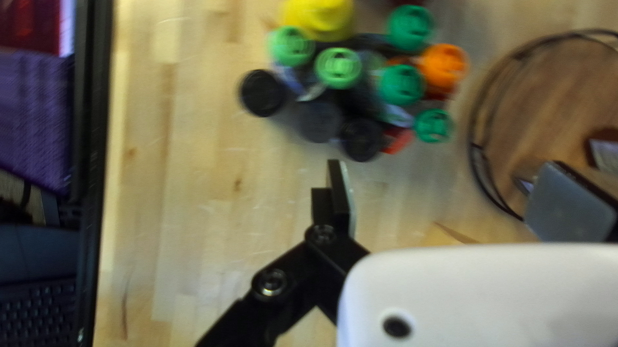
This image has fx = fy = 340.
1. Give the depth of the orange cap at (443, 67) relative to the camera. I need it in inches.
10.6
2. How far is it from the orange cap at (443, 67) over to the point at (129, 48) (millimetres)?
349
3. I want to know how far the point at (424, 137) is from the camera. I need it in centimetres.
29.1
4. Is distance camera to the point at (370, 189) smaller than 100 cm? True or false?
true
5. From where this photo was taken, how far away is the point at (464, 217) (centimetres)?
46.2
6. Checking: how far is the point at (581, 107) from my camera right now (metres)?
0.419
